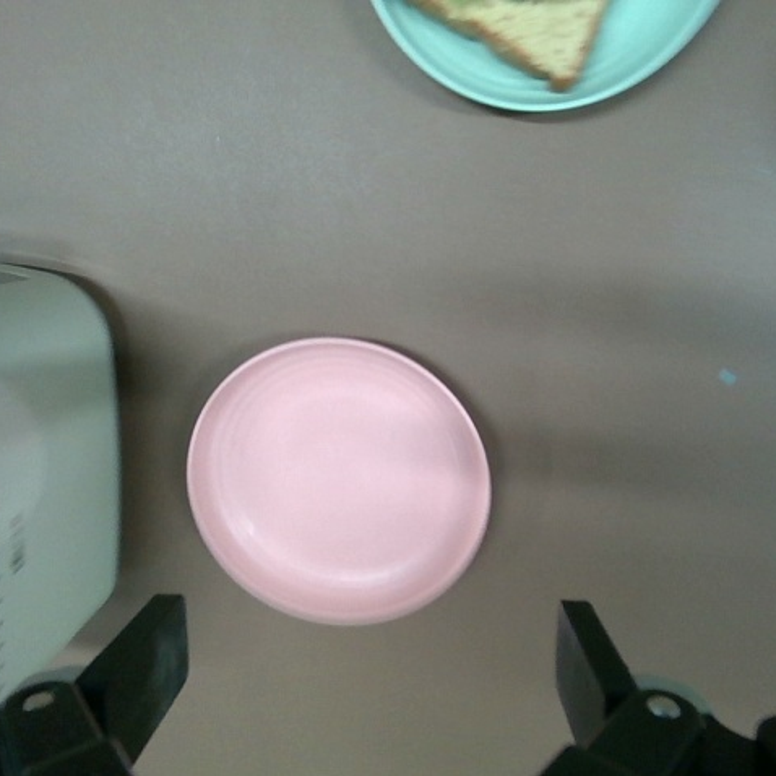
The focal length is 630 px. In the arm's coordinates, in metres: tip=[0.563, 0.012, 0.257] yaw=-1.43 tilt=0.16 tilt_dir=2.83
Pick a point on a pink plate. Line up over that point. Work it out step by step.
Pink plate: pixel (340, 474)
Spot straight below the gripper: (423, 403)
Error right in the picture: about -0.058 m
Error up in the picture: about -0.051 m
Picture right, in the arm's axes = (cos(yaw), sin(yaw)) = (cos(-1.43), sin(-1.43)) = (0.140, -0.990)
Picture up, in the arm's axes = (-sin(yaw), cos(yaw)) = (0.990, 0.140)
Move = error right * picture right + error up * picture up = -0.058 * (0.140, -0.990) + (-0.051) * (0.990, 0.140) = (-0.059, 0.050) m
Goal = tip + move = (0.563, 0.012) + (-0.059, 0.050) = (0.504, 0.062) m
Length of the move = sqrt((-0.059)^2 + 0.050^2) = 0.077 m
Lined up before moving (within 0.02 m)? 0.077 >= 0.02, so no
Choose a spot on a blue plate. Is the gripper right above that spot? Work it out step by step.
Blue plate: pixel (643, 33)
Spot straight below the gripper: (423, 403)
Error right in the picture: about 0.123 m
Error up in the picture: about 0.211 m
Picture right, in the arm's axes = (cos(yaw), sin(yaw)) = (cos(-1.43), sin(-1.43)) = (0.140, -0.990)
Picture up, in the arm's axes = (-sin(yaw), cos(yaw)) = (0.990, 0.140)
Move = error right * picture right + error up * picture up = 0.123 * (0.140, -0.990) + 0.211 * (0.990, 0.140) = (0.226, -0.092) m
Goal = tip + move = (0.563, 0.012) + (0.226, -0.092) = (0.789, -0.080) m
Length of the move = sqrt(0.226^2 + (-0.092)^2) = 0.244 m
Lined up (within 0.02 m)? 0.244 >= 0.02, so no
